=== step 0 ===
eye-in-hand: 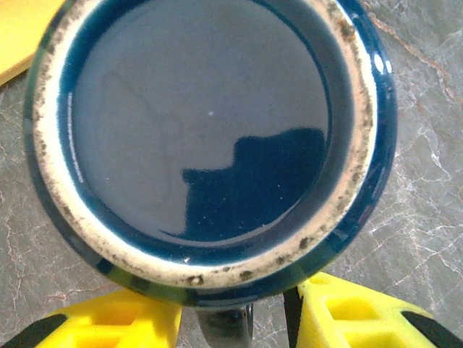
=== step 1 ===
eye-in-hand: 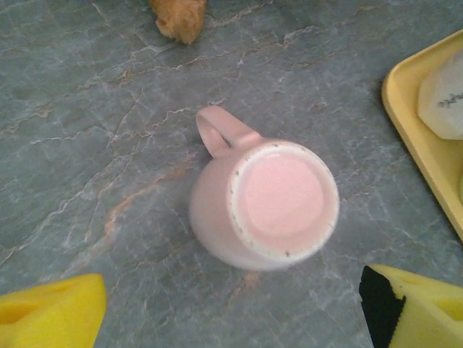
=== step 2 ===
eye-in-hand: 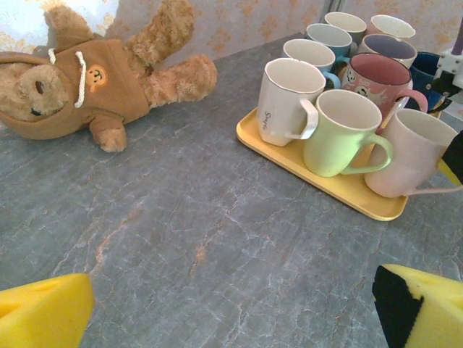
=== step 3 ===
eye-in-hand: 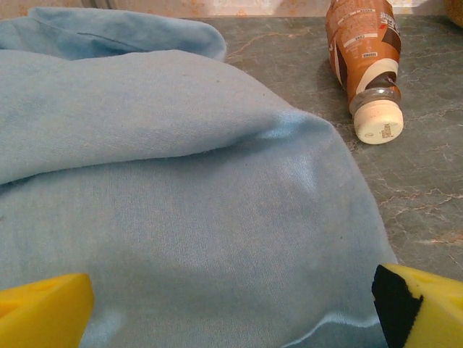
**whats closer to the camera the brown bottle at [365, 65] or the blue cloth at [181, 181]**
blue cloth

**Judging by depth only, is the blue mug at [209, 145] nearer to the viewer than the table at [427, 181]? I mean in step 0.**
Yep

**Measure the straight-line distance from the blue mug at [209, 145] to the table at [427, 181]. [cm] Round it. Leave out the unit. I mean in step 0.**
12

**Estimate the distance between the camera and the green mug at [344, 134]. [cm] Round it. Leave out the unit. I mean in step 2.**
34

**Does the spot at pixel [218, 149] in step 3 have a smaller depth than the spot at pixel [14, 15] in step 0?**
Yep

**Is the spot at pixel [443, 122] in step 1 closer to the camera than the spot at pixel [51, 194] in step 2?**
Yep

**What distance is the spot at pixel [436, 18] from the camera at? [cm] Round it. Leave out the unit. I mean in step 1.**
29

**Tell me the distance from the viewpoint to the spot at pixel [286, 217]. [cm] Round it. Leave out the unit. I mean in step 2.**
37

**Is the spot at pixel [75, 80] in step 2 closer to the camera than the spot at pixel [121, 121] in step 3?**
Nope

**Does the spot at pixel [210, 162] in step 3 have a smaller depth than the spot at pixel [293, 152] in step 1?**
Yep

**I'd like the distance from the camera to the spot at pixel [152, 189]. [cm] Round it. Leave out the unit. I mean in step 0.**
6

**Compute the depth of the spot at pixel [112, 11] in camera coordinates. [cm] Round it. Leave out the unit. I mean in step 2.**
44

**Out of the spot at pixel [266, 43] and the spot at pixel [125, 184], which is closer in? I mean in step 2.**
spot at pixel [125, 184]

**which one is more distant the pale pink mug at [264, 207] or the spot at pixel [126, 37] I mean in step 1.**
spot at pixel [126, 37]

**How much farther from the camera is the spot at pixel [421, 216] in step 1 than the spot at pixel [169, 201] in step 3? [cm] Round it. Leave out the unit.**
15

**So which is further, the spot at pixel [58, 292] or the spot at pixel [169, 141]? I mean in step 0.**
spot at pixel [58, 292]

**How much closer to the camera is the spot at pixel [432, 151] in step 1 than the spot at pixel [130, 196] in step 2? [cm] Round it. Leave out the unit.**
11

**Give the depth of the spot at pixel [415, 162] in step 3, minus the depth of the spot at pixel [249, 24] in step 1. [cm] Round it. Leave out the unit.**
-5

